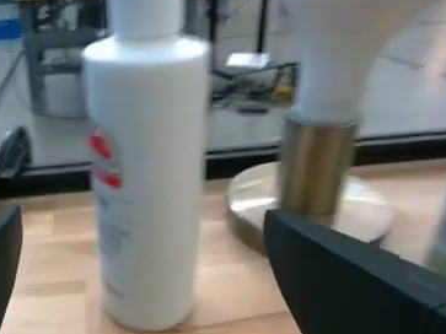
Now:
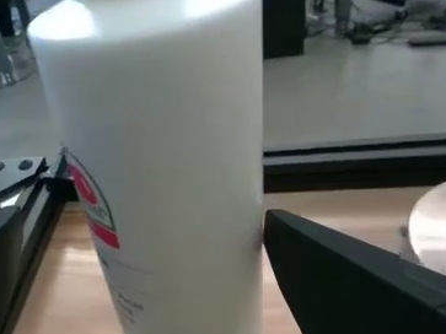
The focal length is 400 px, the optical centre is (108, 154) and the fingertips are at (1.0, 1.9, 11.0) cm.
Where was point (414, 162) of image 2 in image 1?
[231, 161]
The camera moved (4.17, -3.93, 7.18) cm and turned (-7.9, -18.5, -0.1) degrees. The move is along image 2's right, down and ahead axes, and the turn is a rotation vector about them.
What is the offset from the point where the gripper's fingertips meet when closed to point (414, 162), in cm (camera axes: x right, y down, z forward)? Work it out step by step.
Match in image 1: (231, 161)
Lens distortion: small
With the camera's turn undone = (231, 161) rotated by (7.9, 18.5, 0.1) degrees = (396, 102)
Disparity in y = 102 - 162 = -60 px
Pixels from centre = 102 - 154 = -52 px
Depth = (focal length * move down - pixels from centre * move ahead) / disparity = (400 * (-3.93) - (-52) * 7.18) / (-60) = (-1572 - (-373.36)) / (-60) = -1198.64 / (-60) = 20.0 cm
Right of the camera ~ 15.6 cm
Down from the camera ~ 0.4 cm
From the fingertips = (right, down, depth) - fingertips = (15.6, 0.4, 20.0) - (1.0, 1.9, 11.0) = (14.6, -1.5, 9.0) cm
Between the fingers? no
